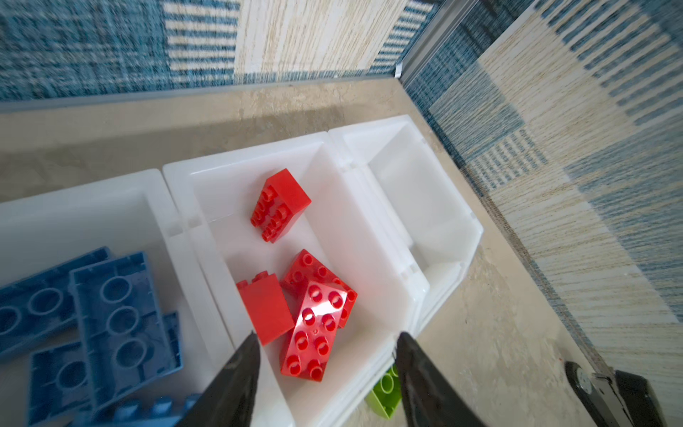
Query: How far does the hand have to reach forward to get level with the mid container near <355, 237>?
A: 18.4 centimeters
B: 10.3 centimeters
Result: B
Query: Find the left/right offset of the mid container near <355, 237> relative to the tips of the gripper.
A: right by 2.4 centimeters
B: left by 2.4 centimeters
Result: A
